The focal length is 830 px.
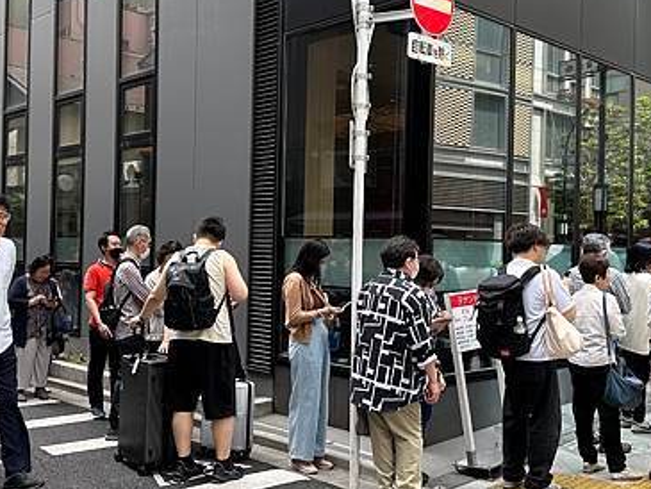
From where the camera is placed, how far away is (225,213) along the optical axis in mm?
9479

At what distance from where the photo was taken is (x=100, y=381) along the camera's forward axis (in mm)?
8458

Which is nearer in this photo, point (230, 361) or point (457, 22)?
point (230, 361)

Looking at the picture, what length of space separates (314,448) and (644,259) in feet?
11.0

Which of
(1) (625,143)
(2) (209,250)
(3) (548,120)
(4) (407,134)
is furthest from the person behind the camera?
(1) (625,143)

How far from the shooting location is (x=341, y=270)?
8323 mm

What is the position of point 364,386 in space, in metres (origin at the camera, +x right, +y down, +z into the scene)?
(0.26, 0.96, 5.66)

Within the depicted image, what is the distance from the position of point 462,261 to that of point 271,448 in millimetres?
2632

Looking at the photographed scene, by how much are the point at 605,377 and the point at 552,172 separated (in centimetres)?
366

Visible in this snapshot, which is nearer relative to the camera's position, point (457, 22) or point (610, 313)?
point (610, 313)

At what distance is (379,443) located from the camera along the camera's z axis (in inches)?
229

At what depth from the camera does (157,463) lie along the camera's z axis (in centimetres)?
637

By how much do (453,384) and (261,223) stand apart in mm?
2759

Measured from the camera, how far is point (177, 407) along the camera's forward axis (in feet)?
20.6

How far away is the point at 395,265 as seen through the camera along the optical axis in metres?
5.73

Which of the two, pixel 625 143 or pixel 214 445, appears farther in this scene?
pixel 625 143

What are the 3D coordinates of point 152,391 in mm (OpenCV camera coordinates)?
(-1330, 1130, 6306)

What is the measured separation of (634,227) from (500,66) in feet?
13.2

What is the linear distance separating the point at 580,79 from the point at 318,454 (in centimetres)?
588

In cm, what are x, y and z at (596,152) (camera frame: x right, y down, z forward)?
(336, -115, 1055)

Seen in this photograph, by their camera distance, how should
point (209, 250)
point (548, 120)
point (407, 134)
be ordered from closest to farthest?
point (209, 250)
point (407, 134)
point (548, 120)

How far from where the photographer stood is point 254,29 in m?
9.19

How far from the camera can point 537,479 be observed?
607 centimetres
